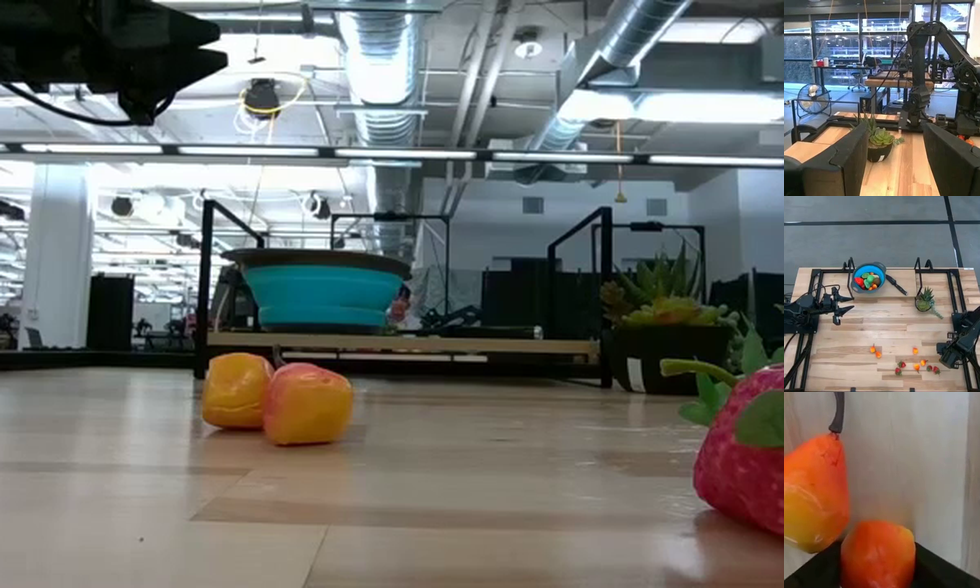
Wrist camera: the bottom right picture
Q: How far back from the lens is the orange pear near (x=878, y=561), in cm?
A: 8.1 centimeters
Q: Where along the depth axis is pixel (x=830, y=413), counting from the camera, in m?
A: 0.084 meters
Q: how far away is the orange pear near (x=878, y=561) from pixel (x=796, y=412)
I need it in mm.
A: 54 millimeters
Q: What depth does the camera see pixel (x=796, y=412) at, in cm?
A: 8.3 centimeters
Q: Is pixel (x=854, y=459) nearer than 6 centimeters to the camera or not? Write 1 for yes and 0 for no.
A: 0
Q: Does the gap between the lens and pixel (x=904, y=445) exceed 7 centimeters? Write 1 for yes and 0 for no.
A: 1
